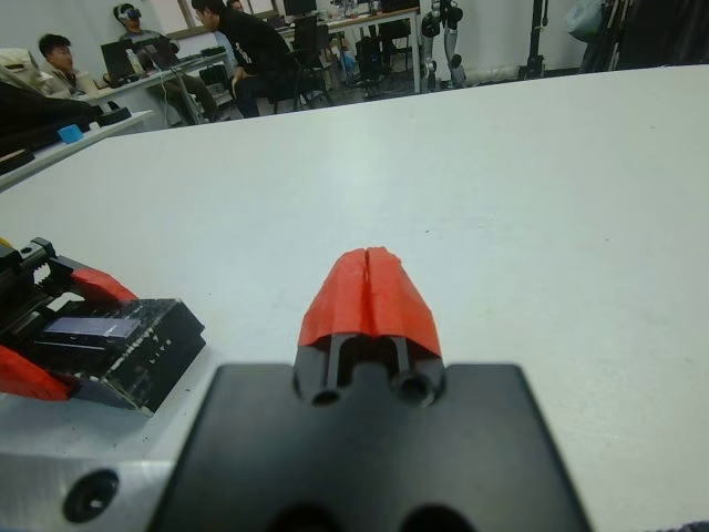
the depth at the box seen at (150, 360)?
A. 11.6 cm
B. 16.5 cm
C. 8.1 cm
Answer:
B
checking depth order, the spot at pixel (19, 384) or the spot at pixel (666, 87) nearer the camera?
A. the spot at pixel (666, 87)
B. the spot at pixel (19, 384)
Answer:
B
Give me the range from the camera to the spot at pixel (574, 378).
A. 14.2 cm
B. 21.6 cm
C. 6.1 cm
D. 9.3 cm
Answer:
A
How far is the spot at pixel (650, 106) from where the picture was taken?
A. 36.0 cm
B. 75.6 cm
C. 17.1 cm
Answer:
A
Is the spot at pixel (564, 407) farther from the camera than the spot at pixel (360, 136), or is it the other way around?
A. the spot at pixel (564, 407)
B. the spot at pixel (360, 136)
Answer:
B
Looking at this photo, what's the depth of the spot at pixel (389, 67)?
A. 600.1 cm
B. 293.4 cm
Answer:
B
